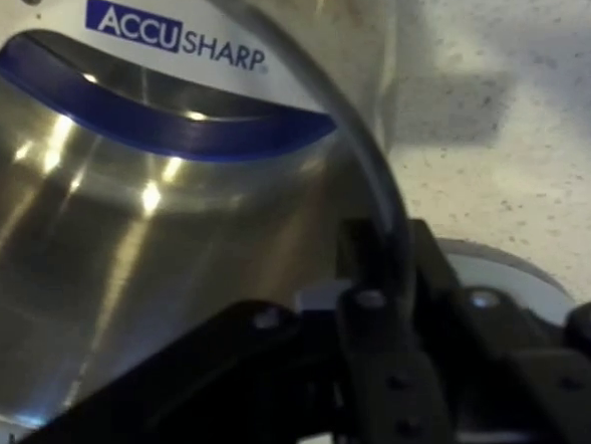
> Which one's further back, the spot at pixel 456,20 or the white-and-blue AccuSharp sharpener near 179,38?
the spot at pixel 456,20
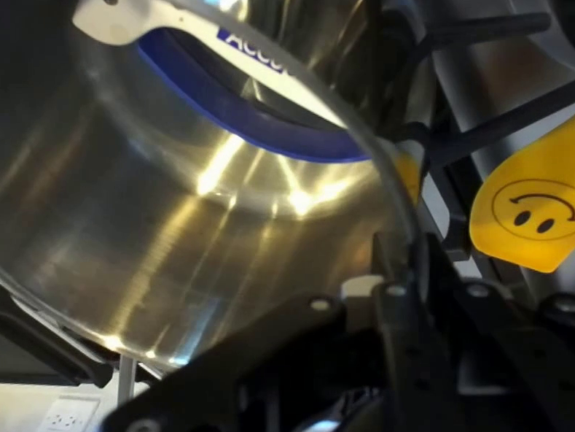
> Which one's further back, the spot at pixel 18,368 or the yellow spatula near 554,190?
the spot at pixel 18,368
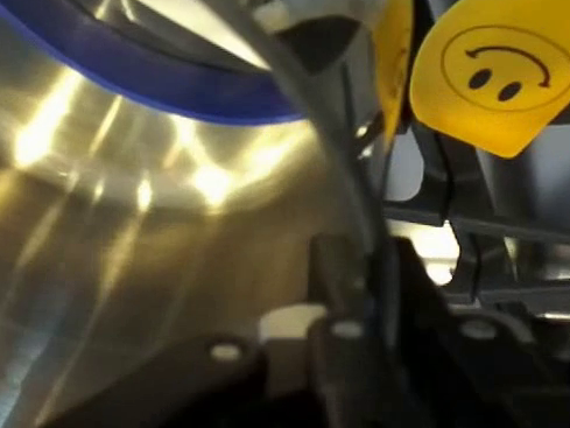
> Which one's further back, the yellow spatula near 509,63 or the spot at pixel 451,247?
the spot at pixel 451,247
